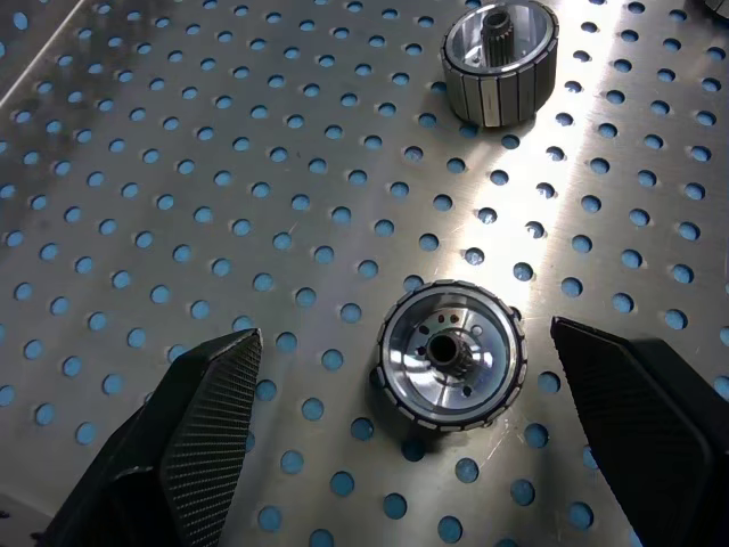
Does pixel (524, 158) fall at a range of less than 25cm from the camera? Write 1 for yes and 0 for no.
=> 1
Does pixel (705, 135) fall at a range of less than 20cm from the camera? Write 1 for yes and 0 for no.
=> 1
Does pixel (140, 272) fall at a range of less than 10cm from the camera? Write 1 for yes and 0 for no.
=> 0
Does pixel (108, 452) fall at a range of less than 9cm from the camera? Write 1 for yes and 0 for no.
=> 1
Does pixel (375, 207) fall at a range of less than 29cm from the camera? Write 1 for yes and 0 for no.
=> 1
